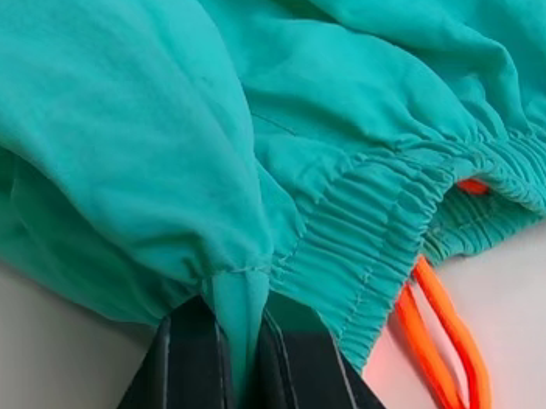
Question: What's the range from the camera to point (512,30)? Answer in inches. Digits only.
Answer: 6.4

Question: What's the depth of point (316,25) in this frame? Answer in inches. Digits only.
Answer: 6.1

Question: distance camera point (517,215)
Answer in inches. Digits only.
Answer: 5.9

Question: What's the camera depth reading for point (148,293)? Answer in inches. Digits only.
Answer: 4.2

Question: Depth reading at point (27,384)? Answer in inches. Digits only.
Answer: 5.5

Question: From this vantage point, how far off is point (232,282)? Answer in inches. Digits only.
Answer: 3.1

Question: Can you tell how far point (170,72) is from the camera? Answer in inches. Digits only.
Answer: 4.1

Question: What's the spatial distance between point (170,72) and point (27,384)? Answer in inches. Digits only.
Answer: 3.4

